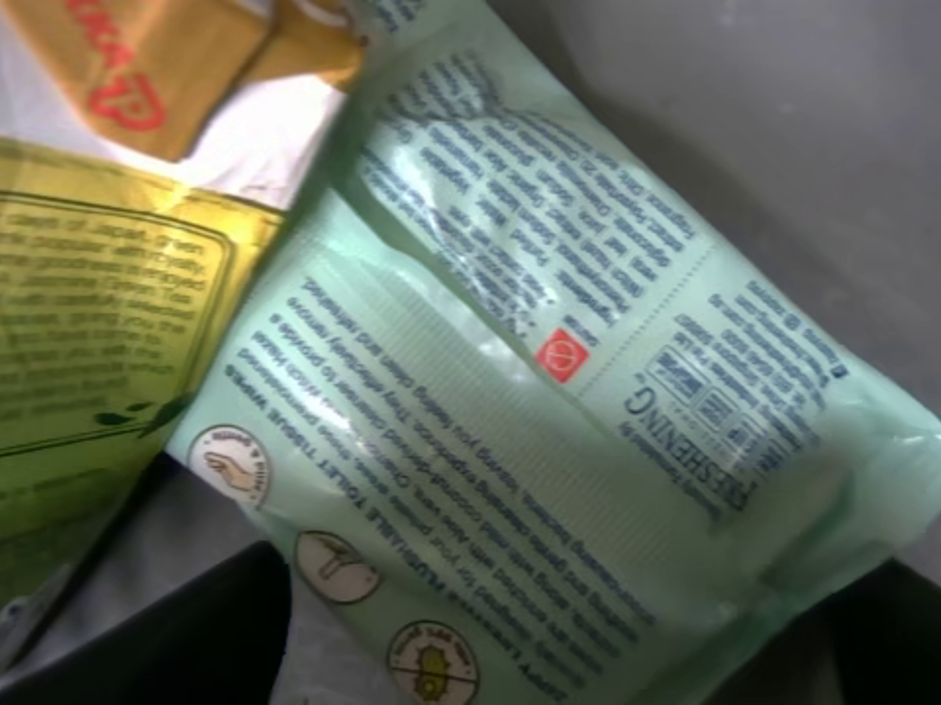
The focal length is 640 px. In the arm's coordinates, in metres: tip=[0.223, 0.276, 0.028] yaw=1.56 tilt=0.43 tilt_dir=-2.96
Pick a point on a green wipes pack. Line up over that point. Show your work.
Green wipes pack: at (567, 429)
Going straight down, the gripper lands at: (545, 580)
Gap right in the picture ≈ 0.004 m
Gap up in the picture ≈ 0.024 m
Picture right, in the arm's axes = (cos(yaw), sin(yaw)) = (cos(1.56), sin(1.56)) = (0.011, 1.000)
Picture up, in the arm's axes = (-sin(yaw), cos(yaw)) = (-1.000, 0.011)
Move = gap right × picture right + gap up × picture up = 0.004 × (0.011, 1.000) + 0.024 × (-1.000, 0.011) = (-0.024, 0.004) m
New position = tip + move = (0.223, 0.276) + (-0.024, 0.004) = (0.199, 0.280) m
Distance to move = √((-0.024)² + 0.004²) = 0.024 m
Lined up before moving (within 0.02 m)? 0.024 ≥ 0.02, so no
